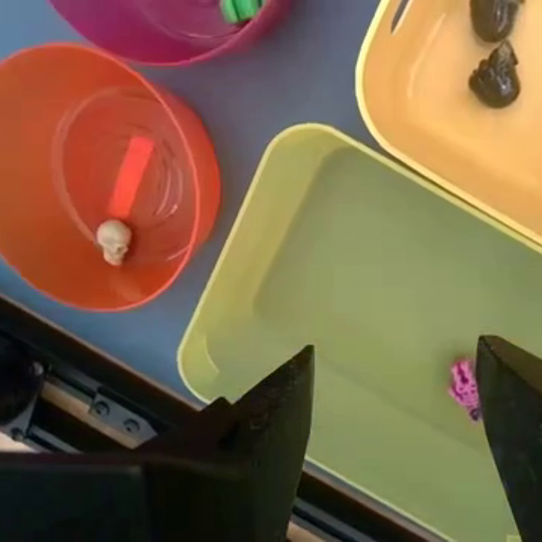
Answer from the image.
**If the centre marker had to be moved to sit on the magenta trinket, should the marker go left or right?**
right

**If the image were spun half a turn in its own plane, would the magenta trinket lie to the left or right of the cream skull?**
left

